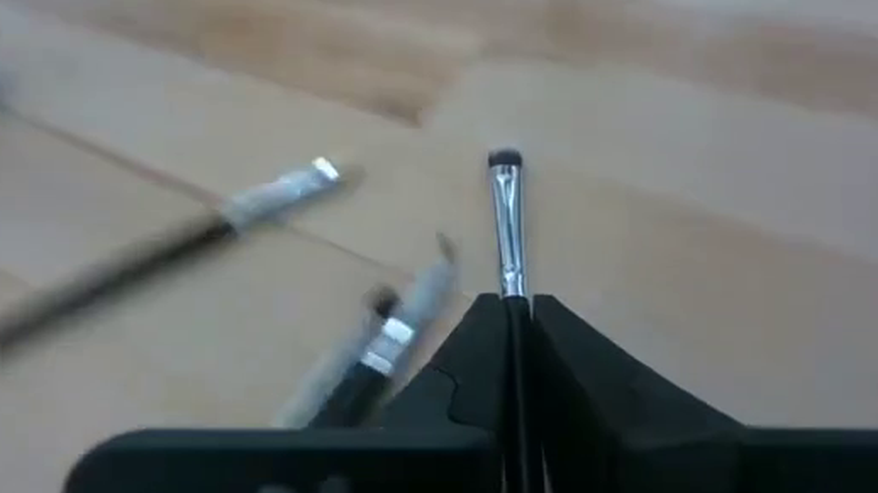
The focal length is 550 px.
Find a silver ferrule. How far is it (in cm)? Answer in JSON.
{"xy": [256, 205], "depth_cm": 15.0}
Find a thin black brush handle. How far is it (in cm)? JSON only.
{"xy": [53, 309], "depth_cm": 14.0}
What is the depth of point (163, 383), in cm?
12.3
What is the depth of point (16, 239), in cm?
15.7
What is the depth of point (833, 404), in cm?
10.2
